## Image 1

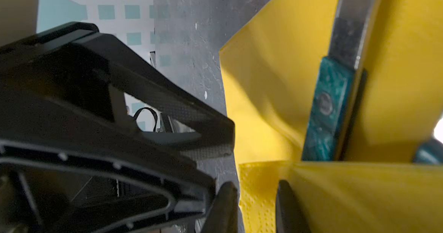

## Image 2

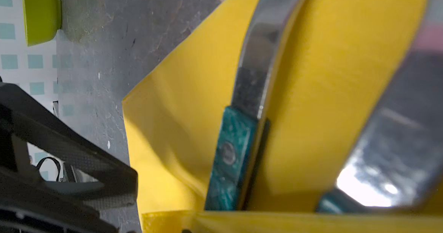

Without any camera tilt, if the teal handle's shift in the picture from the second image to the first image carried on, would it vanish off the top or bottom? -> Top
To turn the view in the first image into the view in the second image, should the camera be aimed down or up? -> Up
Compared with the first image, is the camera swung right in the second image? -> Yes
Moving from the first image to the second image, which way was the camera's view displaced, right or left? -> Right
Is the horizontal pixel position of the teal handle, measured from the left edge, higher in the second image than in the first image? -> No
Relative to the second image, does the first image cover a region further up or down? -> Down
